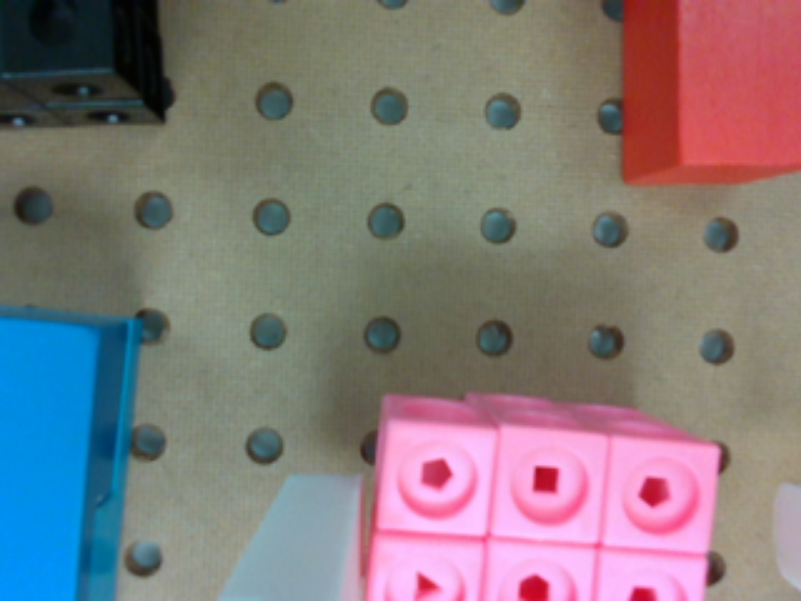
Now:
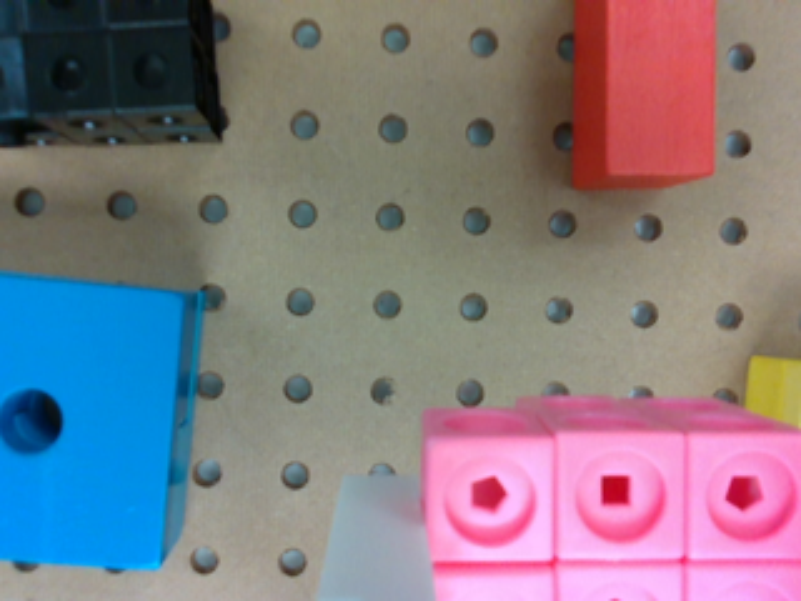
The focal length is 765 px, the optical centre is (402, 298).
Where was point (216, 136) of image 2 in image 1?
[156, 115]
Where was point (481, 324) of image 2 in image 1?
[505, 360]
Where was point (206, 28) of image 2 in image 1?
out of view
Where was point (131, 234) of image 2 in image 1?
[45, 243]
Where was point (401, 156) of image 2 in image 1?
[400, 142]
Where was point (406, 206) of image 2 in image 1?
[407, 207]
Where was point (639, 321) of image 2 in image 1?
[710, 356]
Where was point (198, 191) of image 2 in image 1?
[134, 187]
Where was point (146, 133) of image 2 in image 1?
[60, 111]
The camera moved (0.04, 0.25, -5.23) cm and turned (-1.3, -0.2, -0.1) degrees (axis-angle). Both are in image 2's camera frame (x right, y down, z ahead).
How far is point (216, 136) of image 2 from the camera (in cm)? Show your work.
In image 1: (156, 115)
Lens distortion: small
Corrected for the turn = (156, 115) rotated by (1.3, 0.2, 0.1) degrees = (158, 96)
Shift in x = 158 − 216 = -58 px
Pixels from centre = 158 − 402 = -244 px
Depth = (focal length × move right − pixels from centre × move ahead) ÷ shift = (765 × 0.04 − (-244) × (-5.23)) ÷ (-58) = (30.6 − 1276.12) ÷ (-58) = -1245.52 ÷ (-58) = 21.5 cm
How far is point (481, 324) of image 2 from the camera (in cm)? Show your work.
In image 1: (505, 360)
Lens distortion: small
Corrected for the turn = (505, 360) rotated by (1.3, 0.2, 0.1) degrees = (507, 343)
Shift in x = 507 − 481 = 26 px
Pixels from centre = 507 − 402 = 105 px
Depth = (focal length × move right − pixels from centre × move ahead) ÷ shift = (765 × 0.04 − 105 × (-5.23)) ÷ 26 = (30.6 − (-549.15)) ÷ 26 = 579.75 ÷ 26 = 22.3 cm
